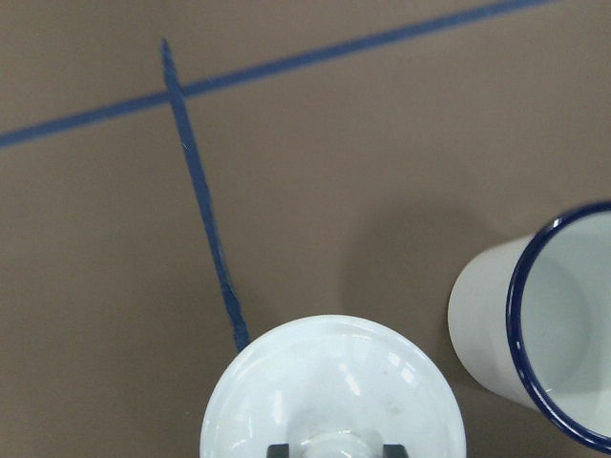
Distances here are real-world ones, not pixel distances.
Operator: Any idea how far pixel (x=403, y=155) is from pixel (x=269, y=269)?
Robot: 12.1 centimetres
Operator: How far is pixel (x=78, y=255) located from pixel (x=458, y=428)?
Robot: 24.7 centimetres
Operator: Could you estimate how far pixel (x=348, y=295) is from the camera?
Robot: 29.2 centimetres
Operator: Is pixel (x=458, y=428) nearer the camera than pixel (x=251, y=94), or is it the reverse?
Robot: Pixel (x=458, y=428)
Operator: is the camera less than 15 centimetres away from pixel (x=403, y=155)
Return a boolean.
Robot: False
